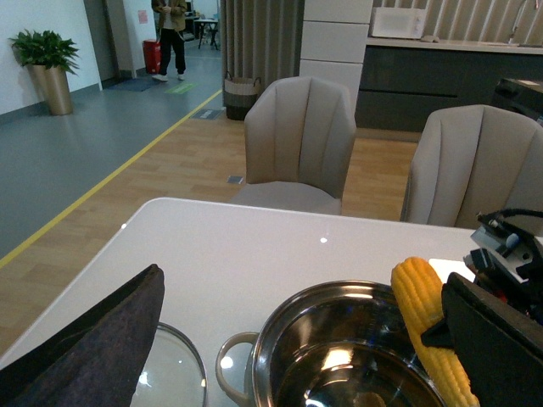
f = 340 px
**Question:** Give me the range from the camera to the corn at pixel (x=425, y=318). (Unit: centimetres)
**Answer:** 29.5 centimeters.

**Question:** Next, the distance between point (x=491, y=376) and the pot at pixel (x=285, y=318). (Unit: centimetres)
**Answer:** 29.4 centimeters.

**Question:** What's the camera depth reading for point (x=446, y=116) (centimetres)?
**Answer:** 109.7 centimeters.

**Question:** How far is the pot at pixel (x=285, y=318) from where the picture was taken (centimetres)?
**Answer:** 36.1 centimeters.

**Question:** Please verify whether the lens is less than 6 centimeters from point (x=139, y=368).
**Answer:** No.

